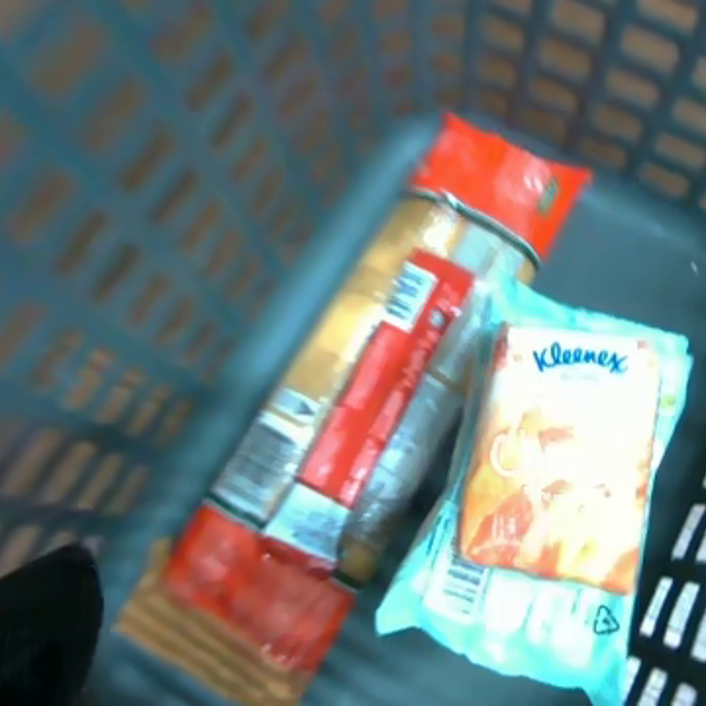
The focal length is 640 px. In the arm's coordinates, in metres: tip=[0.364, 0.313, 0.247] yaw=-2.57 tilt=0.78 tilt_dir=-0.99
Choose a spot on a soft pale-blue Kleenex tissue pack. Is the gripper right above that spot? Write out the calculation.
Soft pale-blue Kleenex tissue pack: at (561, 491)
Going straight down, the gripper lands at: (425, 573)
Error right in the image ≈ 0.040 m
Error up in the image ≈ 0.024 m
Image right, in the arm's axes = (cos(yaw), sin(yaw)) = (cos(-2.57), sin(-2.57)) = (-0.841, -0.541)
Image up, in the arm's axes = (-sin(yaw), cos(yaw)) = (0.541, -0.841)
Move = error right * image right + error up * image up = 0.040 * (-0.841, -0.541) + 0.024 * (0.541, -0.841) = (-0.021, -0.042) m
New position = tip + move = (0.364, 0.313) + (-0.021, -0.042) = (0.343, 0.271) m
Distance to move = sqrt((-0.021)^2 + (-0.042)^2) = 0.047 m
Lined up (within 0.02 m)? 0.047 >= 0.02, so no
